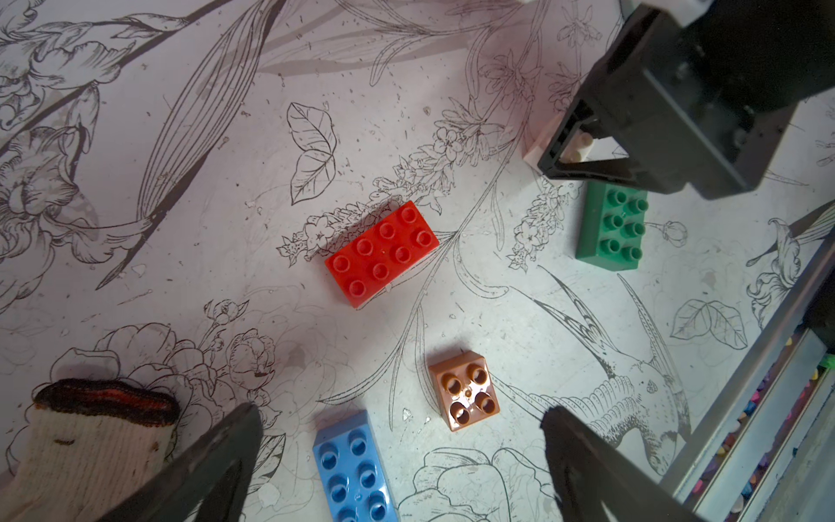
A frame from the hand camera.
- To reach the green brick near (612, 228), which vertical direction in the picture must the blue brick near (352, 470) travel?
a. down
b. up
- b
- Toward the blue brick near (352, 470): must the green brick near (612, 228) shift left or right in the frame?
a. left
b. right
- a
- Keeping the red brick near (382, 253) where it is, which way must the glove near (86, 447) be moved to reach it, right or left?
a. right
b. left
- a
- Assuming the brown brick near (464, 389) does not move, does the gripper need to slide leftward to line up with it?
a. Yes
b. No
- b
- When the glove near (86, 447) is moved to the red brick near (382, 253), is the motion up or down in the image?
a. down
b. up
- b
